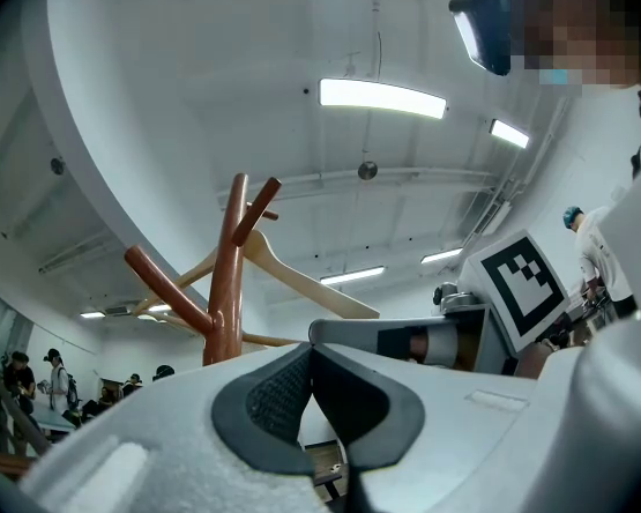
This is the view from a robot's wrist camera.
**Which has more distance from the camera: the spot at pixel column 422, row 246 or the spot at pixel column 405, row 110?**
The spot at pixel column 422, row 246

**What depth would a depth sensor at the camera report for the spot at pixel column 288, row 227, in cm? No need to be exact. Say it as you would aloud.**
Two hundred sixty-three centimetres

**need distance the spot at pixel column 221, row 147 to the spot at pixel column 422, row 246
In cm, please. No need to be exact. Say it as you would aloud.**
Four hundred one centimetres

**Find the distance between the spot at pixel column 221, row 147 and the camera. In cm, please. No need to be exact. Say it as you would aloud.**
One hundred sixty-one centimetres

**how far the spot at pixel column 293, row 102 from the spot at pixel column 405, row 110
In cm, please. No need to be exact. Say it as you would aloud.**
One hundred thirteen centimetres

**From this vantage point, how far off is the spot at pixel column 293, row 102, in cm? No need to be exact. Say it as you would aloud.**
One hundred forty-nine centimetres

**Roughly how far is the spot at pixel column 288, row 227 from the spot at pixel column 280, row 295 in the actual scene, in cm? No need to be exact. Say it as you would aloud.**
One hundred seventy-three centimetres

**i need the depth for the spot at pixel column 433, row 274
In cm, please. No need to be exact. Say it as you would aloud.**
Four hundred forty-six centimetres

